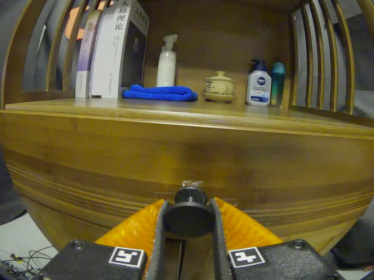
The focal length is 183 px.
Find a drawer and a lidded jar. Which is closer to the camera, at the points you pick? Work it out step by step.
Drawer: pixel (193, 167), depth ~ 14.8 cm
Lidded jar: pixel (219, 86), depth ~ 39.9 cm
Compare the depths: 14.8 < 39.9
Answer: drawer
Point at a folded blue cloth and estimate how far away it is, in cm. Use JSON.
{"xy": [162, 92], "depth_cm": 34.0}
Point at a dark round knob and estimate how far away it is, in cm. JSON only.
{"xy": [188, 215], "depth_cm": 11.0}
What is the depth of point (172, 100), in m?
0.336
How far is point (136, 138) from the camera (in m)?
0.145
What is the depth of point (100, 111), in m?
0.150
